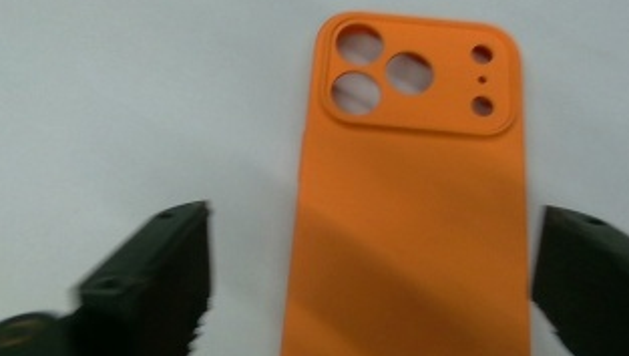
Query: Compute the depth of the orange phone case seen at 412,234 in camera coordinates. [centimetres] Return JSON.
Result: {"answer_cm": 14.2}
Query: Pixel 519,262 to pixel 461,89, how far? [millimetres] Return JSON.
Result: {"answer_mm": 63}
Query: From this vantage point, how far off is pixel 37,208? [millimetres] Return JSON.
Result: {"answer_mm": 153}
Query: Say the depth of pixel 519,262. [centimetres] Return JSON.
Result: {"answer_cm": 13.9}
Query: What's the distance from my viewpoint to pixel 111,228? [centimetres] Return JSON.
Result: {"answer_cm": 15.0}
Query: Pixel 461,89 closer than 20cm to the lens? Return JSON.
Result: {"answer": true}
